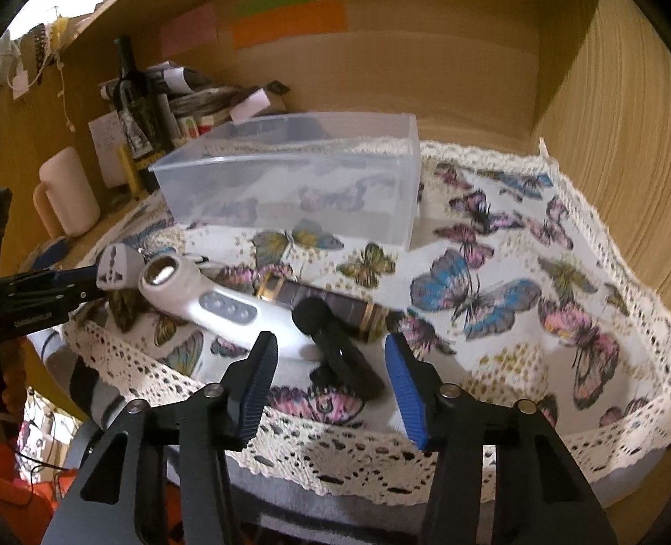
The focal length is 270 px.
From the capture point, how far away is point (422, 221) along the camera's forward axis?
0.783ft

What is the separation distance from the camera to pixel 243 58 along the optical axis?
0.352m

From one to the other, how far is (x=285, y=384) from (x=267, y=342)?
0.155 ft

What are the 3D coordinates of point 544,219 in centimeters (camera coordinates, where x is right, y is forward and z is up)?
(23.6, 23.5, 6.0)

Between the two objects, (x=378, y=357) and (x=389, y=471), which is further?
(x=378, y=357)

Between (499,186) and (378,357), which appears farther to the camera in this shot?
(499,186)

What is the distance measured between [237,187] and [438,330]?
0.191 metres

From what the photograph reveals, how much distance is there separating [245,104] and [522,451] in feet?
1.577

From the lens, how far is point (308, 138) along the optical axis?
333mm

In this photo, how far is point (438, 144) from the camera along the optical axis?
0.341 metres

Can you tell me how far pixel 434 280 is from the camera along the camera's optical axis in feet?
0.607

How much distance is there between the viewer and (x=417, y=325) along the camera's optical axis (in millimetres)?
159

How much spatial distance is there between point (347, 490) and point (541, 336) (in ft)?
0.468

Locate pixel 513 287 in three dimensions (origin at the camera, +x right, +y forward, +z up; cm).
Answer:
(12.2, 15.7, -1.0)

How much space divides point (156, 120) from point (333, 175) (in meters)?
0.342

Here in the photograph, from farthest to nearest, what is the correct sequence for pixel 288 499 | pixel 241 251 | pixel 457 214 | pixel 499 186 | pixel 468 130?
pixel 468 130 > pixel 499 186 > pixel 457 214 > pixel 241 251 > pixel 288 499

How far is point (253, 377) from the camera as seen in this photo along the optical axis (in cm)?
8.0

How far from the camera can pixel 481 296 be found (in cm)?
16.8

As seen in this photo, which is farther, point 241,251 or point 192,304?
point 241,251

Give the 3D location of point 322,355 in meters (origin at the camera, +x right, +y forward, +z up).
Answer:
(-0.007, 0.139, -0.044)

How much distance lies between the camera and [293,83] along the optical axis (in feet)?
1.251

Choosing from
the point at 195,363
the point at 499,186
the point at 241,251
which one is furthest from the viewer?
the point at 499,186

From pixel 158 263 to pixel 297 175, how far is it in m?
0.123
